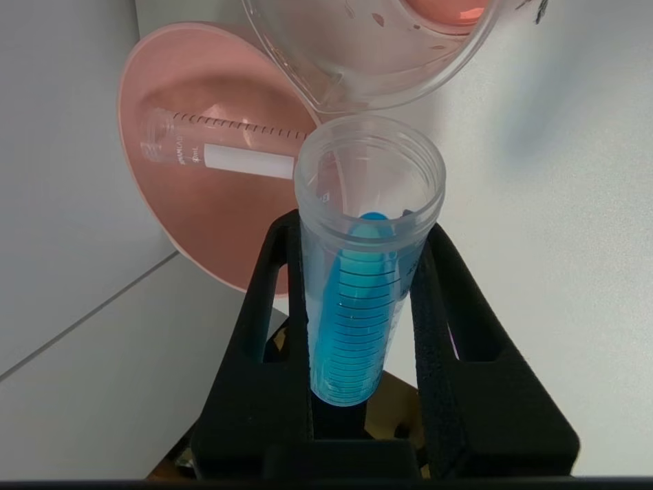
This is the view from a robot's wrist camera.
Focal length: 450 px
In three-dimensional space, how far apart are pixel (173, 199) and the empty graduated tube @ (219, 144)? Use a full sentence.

Going straight from pixel (173, 199) to the empty graduated tube @ (219, 144) covers 2.3 inches.

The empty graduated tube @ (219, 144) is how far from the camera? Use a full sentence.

The scene depth at the empty graduated tube @ (219, 144) is 9.7 inches.

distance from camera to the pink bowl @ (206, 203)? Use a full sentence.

In camera coordinates, the pink bowl @ (206, 203) has a depth of 11.5 inches.

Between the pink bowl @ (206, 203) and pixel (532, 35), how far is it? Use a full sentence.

The direct distance between pixel (532, 35) and the pink bowl @ (206, 203) works out to 8.1 inches.

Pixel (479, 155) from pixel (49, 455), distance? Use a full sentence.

A string stretched from pixel (479, 155) to pixel (49, 455) would measure 17.8 inches.

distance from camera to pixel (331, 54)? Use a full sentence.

Pixel (331, 54) has a depth from the camera of 6.0 inches.

